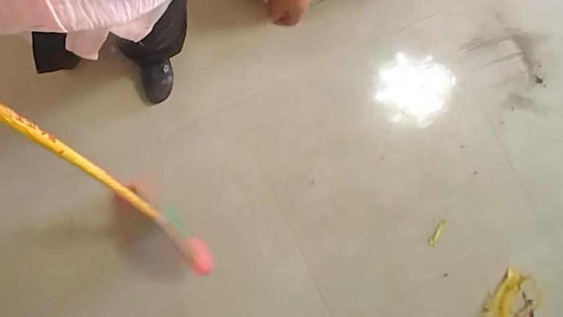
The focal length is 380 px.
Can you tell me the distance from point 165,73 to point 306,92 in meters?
0.492

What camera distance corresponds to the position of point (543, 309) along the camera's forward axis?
1302mm

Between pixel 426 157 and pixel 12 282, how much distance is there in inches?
55.90

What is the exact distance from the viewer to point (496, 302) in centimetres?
130.2

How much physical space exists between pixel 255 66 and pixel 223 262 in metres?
0.690

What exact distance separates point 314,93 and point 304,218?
0.435 metres

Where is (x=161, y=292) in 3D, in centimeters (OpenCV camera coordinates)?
(-44.9, 49.3, 141.7)

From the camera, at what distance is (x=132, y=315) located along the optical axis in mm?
1356

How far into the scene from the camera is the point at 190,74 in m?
1.272

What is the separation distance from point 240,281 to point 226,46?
2.683 ft

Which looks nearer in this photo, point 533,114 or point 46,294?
point 46,294

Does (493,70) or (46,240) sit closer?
(46,240)

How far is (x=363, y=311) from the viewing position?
4.181ft

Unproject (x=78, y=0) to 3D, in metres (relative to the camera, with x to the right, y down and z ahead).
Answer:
(-0.131, -0.102, 0.227)

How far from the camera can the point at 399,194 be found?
4.351 ft

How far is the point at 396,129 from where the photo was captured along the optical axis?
1361 millimetres

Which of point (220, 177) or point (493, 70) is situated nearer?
point (220, 177)

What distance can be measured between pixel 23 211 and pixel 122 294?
450 mm

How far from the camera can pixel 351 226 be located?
1.287 m

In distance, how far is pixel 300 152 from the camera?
131.1 centimetres

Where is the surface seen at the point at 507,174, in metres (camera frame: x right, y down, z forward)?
(0.741, 0.048, 1.329)
